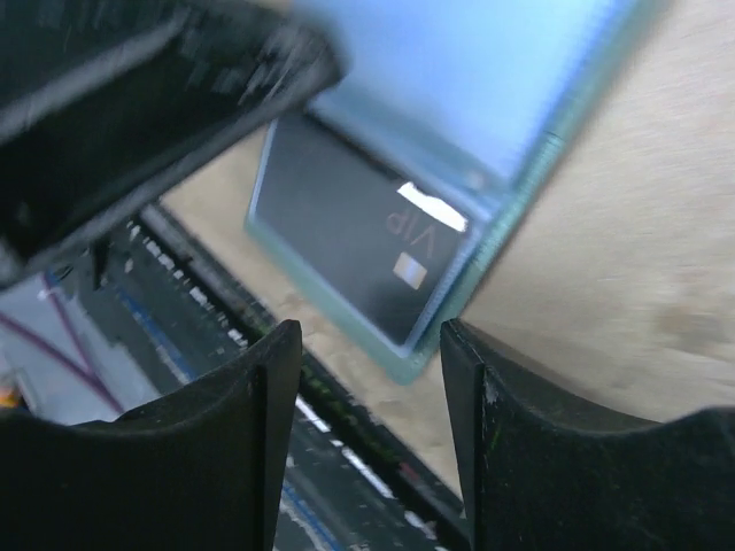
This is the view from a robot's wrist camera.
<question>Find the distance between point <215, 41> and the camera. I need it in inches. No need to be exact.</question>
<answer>around 4 inches</answer>
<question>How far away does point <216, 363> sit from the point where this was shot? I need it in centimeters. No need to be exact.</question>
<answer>around 26 centimeters</answer>
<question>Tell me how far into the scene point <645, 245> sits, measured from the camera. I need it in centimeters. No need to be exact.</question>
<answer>around 11 centimeters</answer>
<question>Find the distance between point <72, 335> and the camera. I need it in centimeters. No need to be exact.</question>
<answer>around 43 centimeters</answer>
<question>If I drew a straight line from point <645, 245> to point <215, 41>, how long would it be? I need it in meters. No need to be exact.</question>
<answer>around 0.11 meters</answer>
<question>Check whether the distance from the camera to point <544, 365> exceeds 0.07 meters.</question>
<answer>yes</answer>
